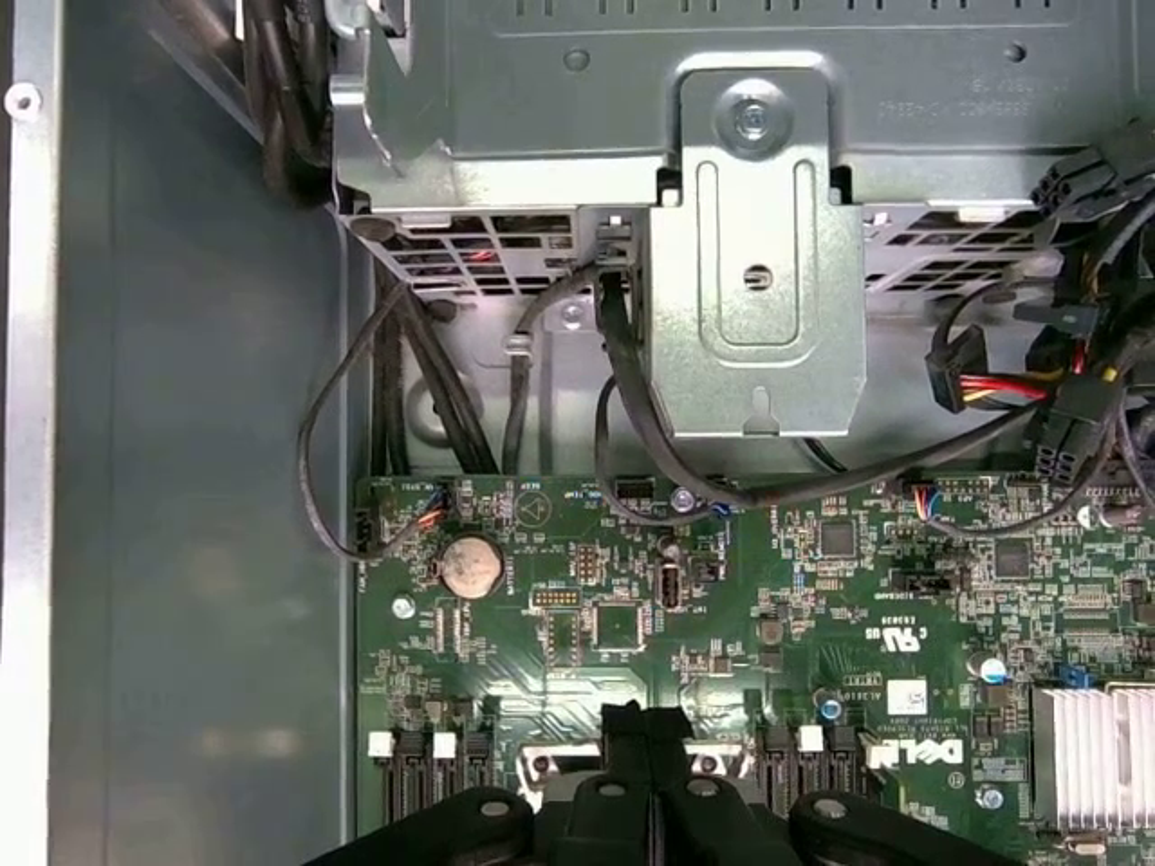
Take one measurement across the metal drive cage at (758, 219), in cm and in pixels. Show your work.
Physical size ~ 16.7 cm
Edges: (354, 219), (1036, 219)
Size in the image = 1036 - 354 = 682 px
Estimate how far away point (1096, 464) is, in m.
0.226
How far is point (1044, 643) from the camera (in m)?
0.235
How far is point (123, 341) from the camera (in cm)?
12.5
